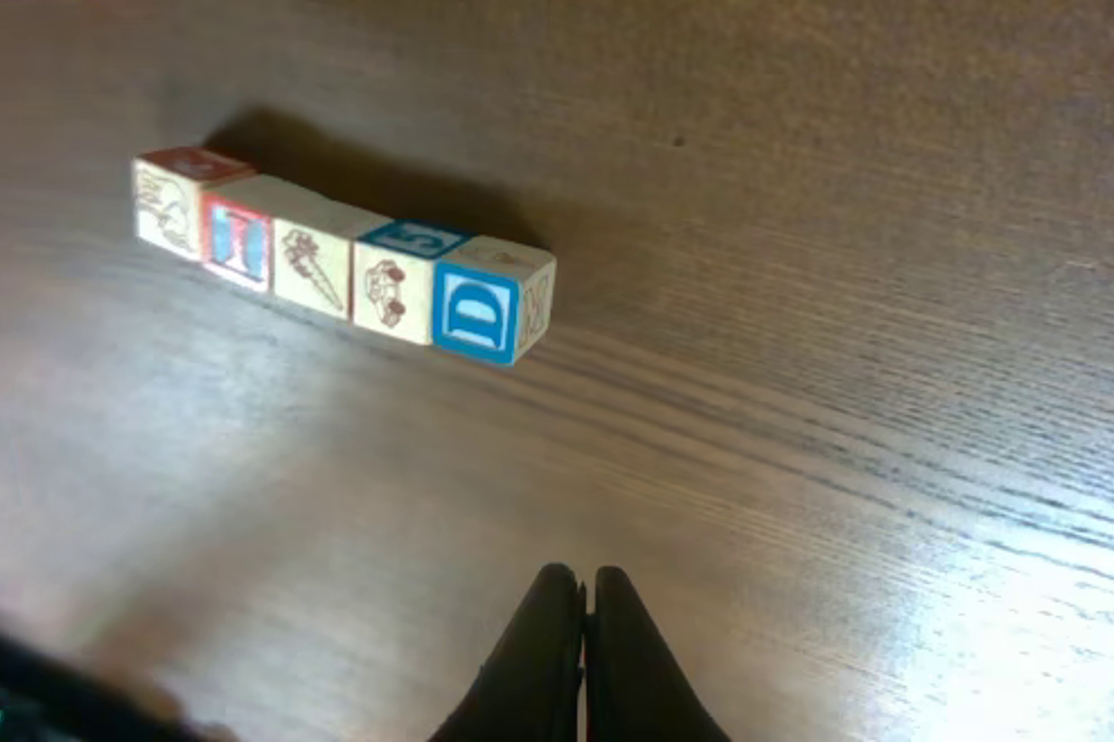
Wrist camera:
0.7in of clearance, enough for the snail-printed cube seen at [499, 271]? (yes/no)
no

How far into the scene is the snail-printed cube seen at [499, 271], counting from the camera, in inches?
8.8in

